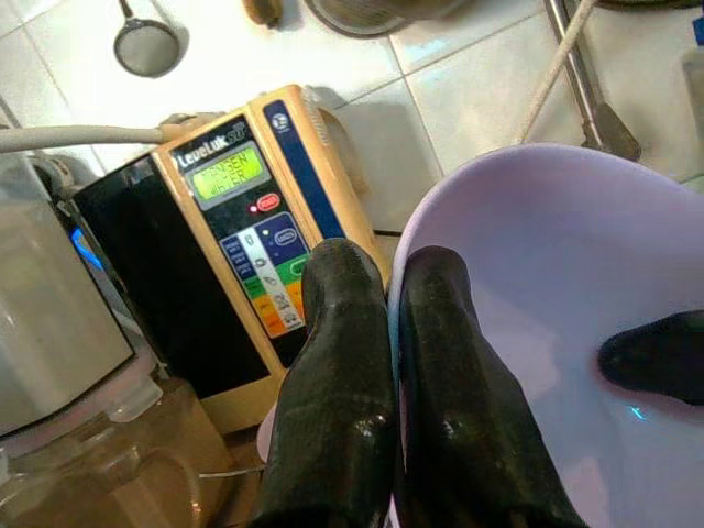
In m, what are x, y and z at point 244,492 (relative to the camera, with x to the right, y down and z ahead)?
(-0.091, 0.186, 0.361)

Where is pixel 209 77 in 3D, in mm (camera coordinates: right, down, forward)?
(-166, -212, 503)

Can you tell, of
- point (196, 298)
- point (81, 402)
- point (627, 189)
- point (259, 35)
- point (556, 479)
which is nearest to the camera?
point (556, 479)

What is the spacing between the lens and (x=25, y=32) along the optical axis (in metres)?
0.504

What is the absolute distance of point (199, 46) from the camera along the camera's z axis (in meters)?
0.496

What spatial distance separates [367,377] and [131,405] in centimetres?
29.3

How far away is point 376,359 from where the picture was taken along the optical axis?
6.4 centimetres

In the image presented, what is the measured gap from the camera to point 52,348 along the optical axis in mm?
279

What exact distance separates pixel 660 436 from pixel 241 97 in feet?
1.616

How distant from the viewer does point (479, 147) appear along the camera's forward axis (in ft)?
1.653

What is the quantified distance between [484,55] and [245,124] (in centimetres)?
28.7

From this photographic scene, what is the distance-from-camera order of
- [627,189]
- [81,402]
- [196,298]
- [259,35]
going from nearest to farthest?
[627,189] < [81,402] < [196,298] < [259,35]

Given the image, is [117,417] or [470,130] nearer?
[117,417]

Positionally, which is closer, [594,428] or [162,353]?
[594,428]

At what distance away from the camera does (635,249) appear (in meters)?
0.154

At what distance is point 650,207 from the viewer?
5.82 inches

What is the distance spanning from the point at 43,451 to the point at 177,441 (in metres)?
0.080

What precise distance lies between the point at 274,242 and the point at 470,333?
1.045 ft

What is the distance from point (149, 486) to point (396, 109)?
1.395 ft

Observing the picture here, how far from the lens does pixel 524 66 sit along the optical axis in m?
0.482

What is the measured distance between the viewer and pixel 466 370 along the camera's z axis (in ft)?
0.206

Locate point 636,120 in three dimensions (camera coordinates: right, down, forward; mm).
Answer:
(309, -158, 486)

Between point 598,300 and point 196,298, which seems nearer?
point 598,300
